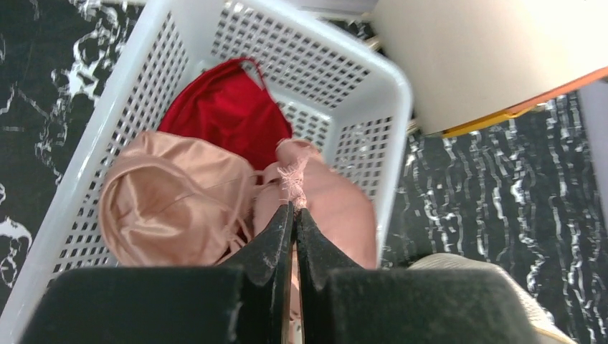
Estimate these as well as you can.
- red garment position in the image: (225, 107)
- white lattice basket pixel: (391, 86)
